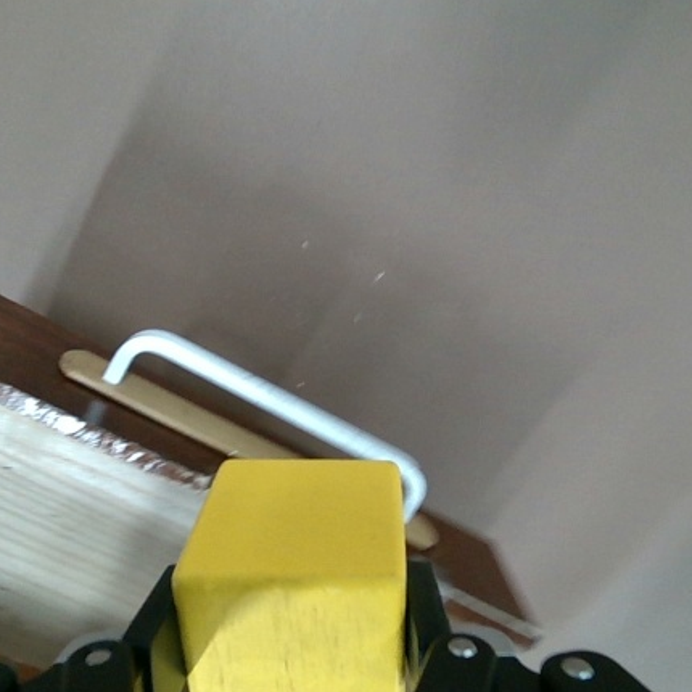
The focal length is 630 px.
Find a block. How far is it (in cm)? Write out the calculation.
Position in the image: (295, 605)
Opposite edges: (174, 603), (404, 603)
Size in the image = 404 - 174 = 230 px
Real size ≈ 4.8 cm
Distance = focal length * real size / size in the image = 630 * 4.8 / 230 = 13.1 cm
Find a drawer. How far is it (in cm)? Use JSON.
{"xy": [29, 525], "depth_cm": 32.4}
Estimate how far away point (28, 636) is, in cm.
34.6
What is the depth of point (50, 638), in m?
0.349
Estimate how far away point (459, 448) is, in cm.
47.7
